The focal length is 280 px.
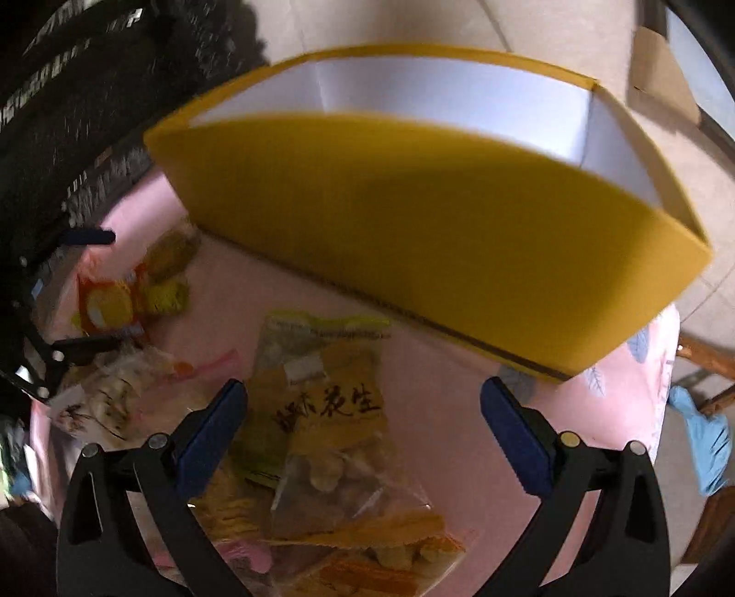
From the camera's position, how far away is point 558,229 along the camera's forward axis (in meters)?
0.064

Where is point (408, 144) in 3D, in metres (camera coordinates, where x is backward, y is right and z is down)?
(-0.070, 0.012, -0.043)

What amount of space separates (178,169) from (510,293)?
0.217 metres

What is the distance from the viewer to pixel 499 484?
0.357ft

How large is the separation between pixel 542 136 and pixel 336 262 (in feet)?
0.786

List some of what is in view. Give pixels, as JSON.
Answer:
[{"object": "yellow peanut bag", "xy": [339, 413]}]

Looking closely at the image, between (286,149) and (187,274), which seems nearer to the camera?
(286,149)

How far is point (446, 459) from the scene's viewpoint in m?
0.122

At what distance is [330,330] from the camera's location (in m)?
0.164

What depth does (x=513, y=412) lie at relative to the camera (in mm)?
80

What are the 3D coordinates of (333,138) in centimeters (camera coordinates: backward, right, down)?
(-8.1, -1.0, -5.2)

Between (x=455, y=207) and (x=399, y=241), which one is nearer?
(x=455, y=207)

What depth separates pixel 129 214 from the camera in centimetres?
32.9

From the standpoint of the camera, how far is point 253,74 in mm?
203

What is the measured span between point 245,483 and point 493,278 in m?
0.149

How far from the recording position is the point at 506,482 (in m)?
0.109

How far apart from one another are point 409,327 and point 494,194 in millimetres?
106

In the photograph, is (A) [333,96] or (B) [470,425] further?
(A) [333,96]
